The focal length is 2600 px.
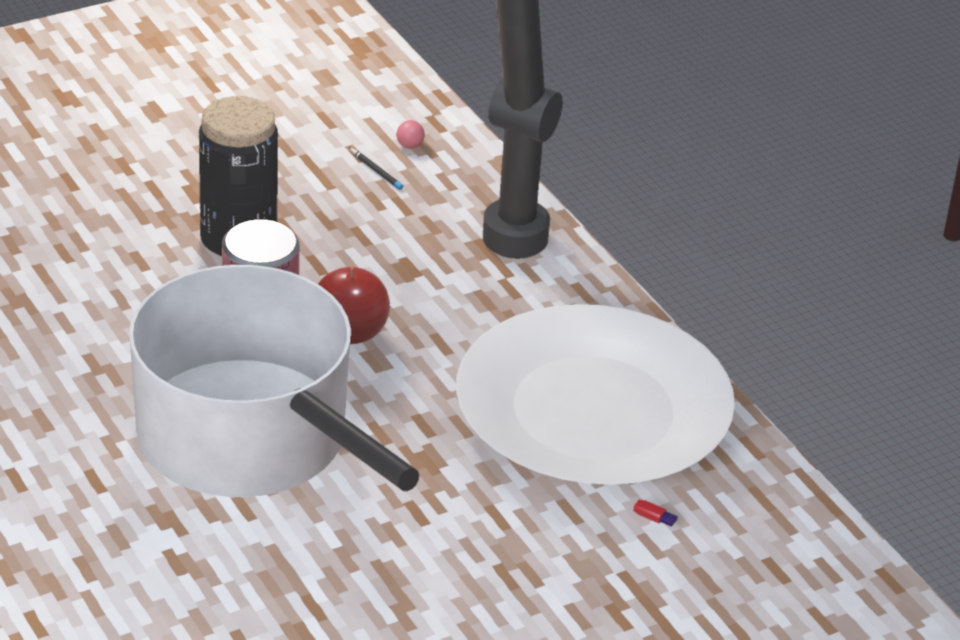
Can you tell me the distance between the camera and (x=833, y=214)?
4076mm

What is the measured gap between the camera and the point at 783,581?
2315mm

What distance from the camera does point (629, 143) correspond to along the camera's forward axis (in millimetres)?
4199

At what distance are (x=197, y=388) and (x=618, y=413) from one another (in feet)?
1.31

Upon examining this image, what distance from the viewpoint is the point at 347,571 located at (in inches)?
90.33

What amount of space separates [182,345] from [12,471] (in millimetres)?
208

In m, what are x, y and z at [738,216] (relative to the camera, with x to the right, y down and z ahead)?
(0.403, -0.161, 4.058)

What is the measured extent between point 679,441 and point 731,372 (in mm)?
1326

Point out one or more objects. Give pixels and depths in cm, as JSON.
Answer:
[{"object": "pot", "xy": [243, 359], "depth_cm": 250.7}, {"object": "jar", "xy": [236, 167], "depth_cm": 256.1}]

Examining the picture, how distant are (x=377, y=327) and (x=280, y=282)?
0.12m

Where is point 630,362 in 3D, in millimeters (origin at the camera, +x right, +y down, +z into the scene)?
(147, 41, 2537)

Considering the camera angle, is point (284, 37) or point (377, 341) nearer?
point (377, 341)

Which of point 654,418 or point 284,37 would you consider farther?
point 284,37

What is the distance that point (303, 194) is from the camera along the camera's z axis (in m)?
2.73

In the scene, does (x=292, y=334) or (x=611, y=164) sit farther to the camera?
(x=611, y=164)

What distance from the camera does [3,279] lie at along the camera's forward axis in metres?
2.59

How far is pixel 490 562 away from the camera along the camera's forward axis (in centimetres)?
231.3

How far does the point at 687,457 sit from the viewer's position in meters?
2.41
